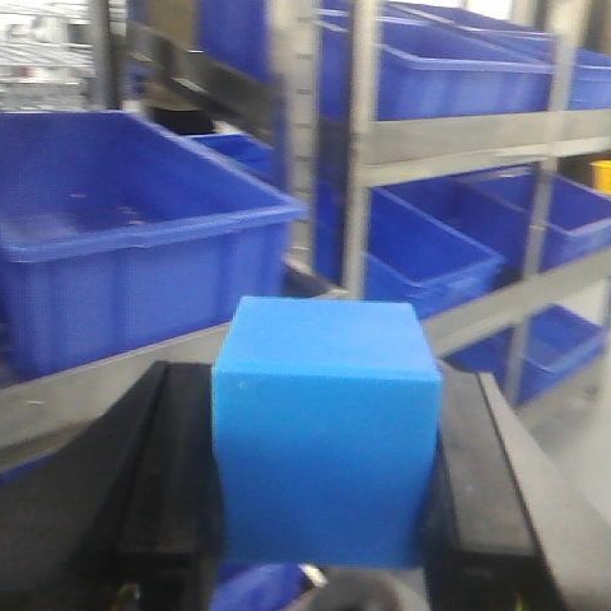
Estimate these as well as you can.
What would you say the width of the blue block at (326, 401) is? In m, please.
0.032

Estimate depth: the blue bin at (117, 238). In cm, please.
63.2

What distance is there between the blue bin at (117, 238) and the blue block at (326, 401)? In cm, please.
57.9

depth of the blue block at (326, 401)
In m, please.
0.088

